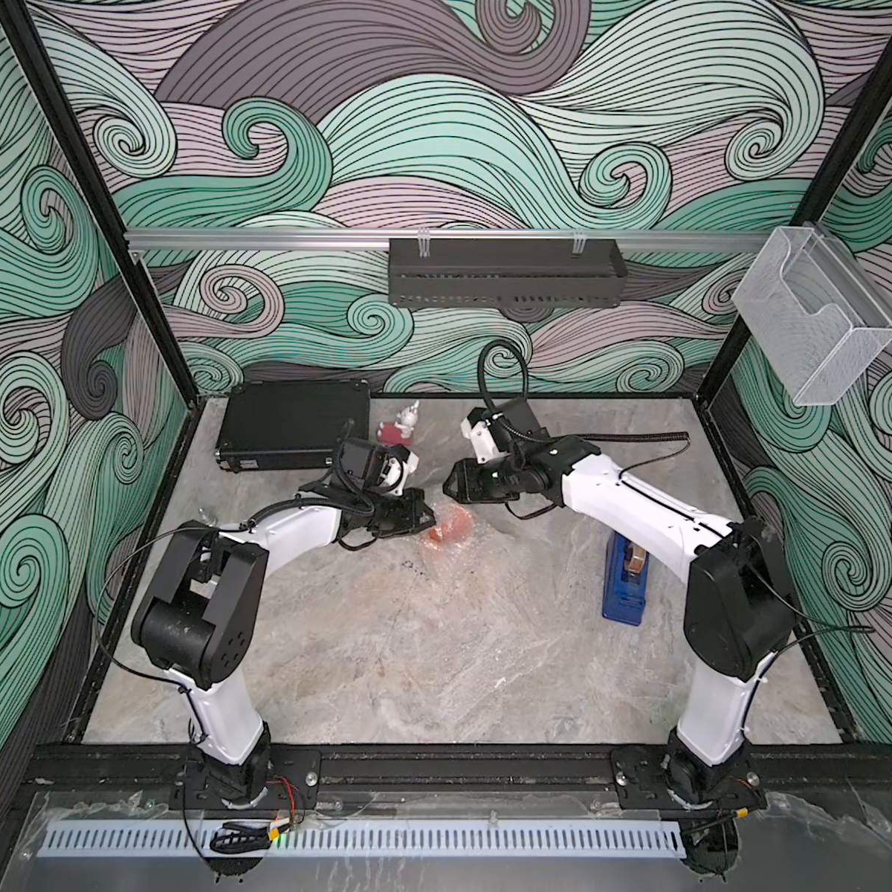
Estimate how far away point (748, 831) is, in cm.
71.3
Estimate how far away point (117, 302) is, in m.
0.990
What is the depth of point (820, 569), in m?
0.927
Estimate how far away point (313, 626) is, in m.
0.895
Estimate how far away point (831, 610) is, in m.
0.905
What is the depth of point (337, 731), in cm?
79.3
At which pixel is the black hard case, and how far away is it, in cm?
(273, 415), 113.4 cm
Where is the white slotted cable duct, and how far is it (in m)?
(58, 838), 0.709 m
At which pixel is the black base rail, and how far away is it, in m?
(60, 778), 0.761 m
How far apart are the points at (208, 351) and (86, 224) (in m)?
0.341
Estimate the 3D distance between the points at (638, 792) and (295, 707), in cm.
49.8
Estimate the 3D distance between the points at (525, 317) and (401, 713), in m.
0.781
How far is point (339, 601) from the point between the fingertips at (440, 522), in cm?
22.0
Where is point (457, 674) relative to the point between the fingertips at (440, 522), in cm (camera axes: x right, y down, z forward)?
2.5, 22.7, -6.8
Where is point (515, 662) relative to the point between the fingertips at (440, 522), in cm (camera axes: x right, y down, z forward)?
11.7, 21.3, -5.7
